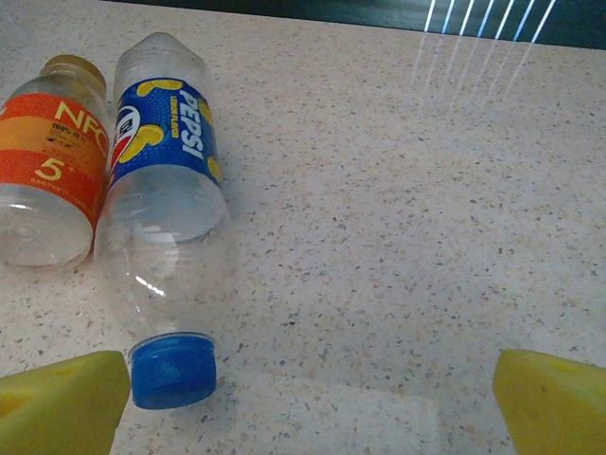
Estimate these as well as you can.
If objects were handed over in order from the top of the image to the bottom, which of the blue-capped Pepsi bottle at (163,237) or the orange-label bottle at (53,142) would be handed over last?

the blue-capped Pepsi bottle

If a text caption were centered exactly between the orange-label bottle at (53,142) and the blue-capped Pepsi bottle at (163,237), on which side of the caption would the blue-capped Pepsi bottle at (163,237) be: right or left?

right

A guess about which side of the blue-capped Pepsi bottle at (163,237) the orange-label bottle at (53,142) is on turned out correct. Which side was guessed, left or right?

left

